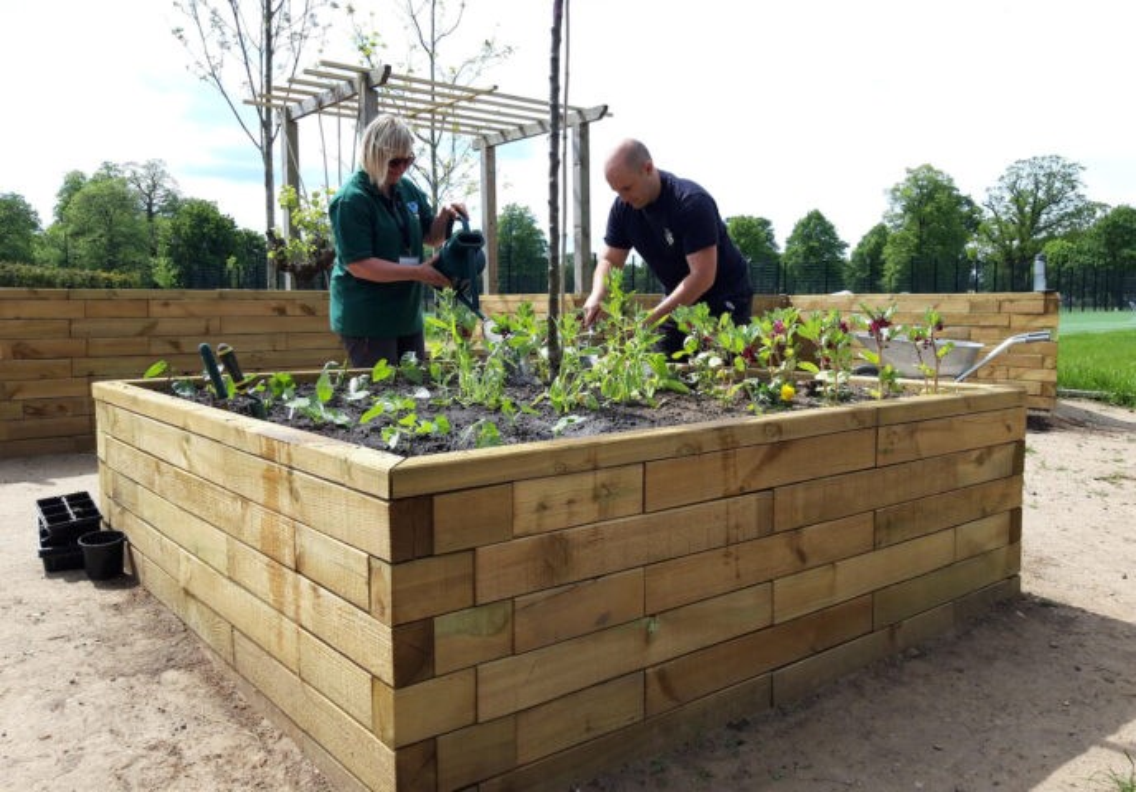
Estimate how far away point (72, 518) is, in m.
3.510
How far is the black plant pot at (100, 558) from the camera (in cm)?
313.1
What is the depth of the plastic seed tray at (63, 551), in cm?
327.3
